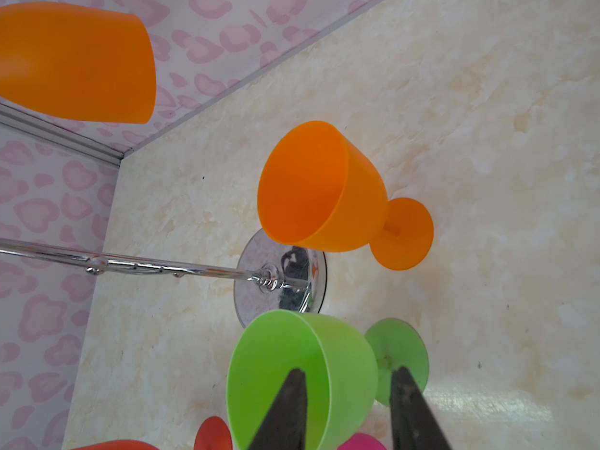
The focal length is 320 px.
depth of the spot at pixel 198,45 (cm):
58.1
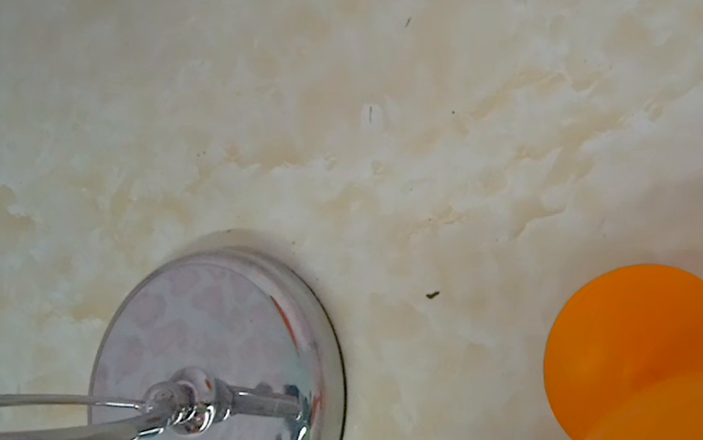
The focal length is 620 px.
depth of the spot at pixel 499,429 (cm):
26.4
